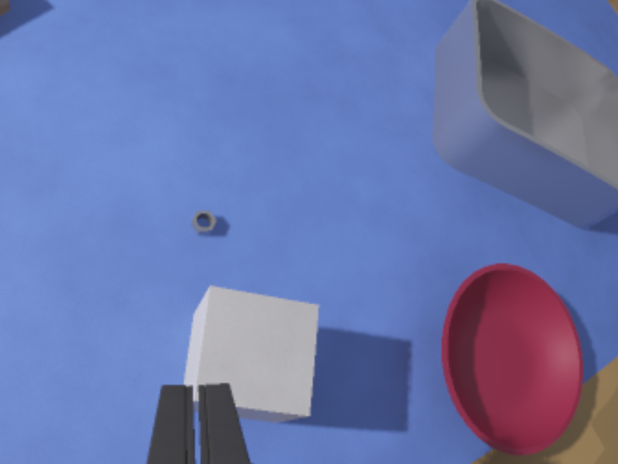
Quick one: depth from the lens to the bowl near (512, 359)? 26.3 cm.
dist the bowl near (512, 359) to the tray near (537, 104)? 18.5 cm.
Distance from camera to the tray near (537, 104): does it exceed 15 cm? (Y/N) Y.
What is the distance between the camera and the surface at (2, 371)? 18.5 cm.
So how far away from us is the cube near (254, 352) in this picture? 18.3 cm.
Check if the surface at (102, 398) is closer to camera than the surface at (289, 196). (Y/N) Y.
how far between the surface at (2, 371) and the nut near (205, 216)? 10.9 cm.
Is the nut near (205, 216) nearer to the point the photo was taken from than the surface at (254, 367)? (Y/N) N.
